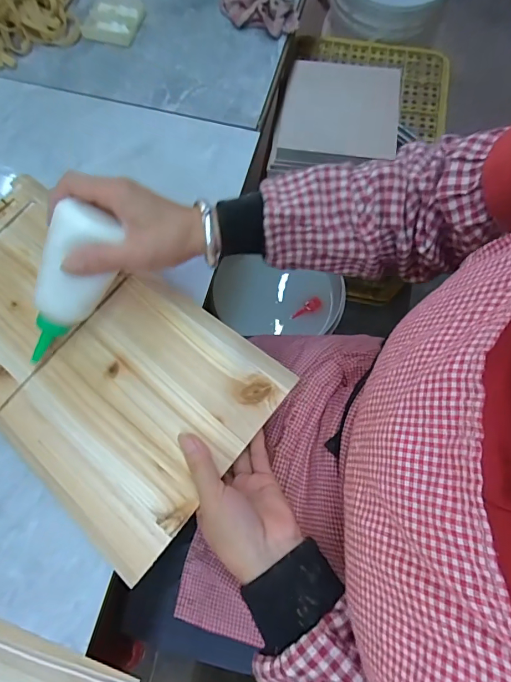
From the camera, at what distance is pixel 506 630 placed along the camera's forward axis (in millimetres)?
144

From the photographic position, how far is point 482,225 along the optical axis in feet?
0.953

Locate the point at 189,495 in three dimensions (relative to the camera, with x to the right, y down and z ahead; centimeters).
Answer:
(-5.9, 13.6, 36.6)

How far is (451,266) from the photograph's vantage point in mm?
352

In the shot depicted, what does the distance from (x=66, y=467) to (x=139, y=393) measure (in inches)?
3.59

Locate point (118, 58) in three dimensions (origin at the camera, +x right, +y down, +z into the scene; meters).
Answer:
(-0.185, -0.381, 0.520)

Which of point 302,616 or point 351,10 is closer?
point 302,616

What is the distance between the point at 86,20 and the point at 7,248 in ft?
1.184

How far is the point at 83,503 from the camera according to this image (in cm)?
36.7

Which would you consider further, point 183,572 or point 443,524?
point 183,572

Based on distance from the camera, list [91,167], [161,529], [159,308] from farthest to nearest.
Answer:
[91,167]
[159,308]
[161,529]

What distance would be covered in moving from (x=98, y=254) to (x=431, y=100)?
1018 millimetres

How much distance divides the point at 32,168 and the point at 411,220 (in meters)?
0.455

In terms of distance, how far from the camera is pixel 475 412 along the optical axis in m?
0.170

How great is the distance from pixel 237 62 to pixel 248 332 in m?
0.484

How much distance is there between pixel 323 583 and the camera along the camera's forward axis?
11.81 inches

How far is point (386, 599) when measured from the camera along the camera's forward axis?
19.7cm

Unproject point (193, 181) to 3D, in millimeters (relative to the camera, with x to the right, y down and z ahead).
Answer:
(-76, -196, 484)

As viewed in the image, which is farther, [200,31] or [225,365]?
[200,31]

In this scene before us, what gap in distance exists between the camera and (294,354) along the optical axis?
54.5cm

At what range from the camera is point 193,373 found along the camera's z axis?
391 mm

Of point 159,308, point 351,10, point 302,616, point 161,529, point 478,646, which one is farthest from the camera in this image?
point 351,10

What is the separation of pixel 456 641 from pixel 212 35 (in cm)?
66.1
